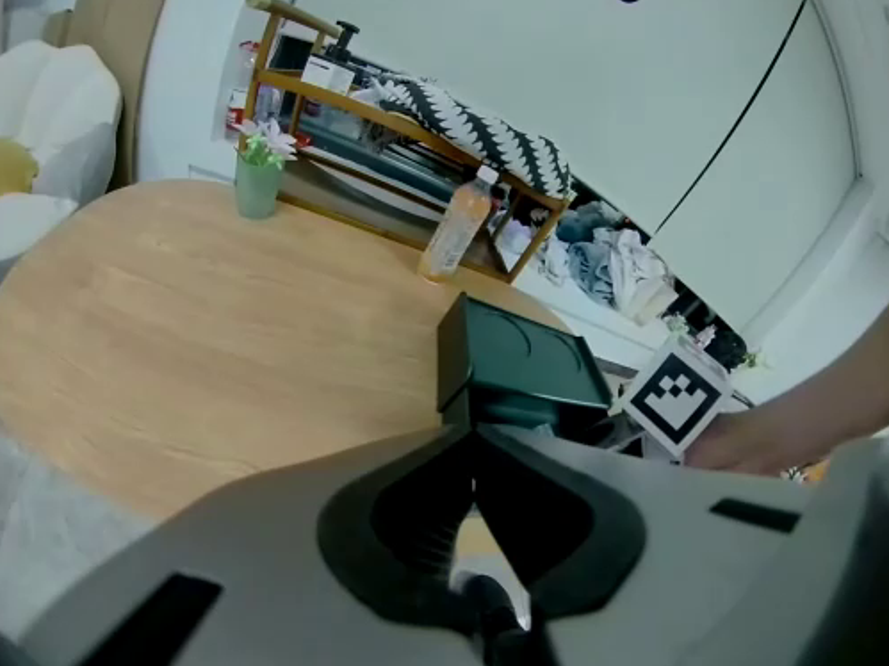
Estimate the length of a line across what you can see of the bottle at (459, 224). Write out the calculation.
Actual size ≈ 22.2 cm
Endpoints: (430, 281), (490, 167)
Apparent size = √((490 − 430)² + (281 − 167)²) = 129 px
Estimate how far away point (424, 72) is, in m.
0.72
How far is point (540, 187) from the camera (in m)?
0.50
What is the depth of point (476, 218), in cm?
42.9
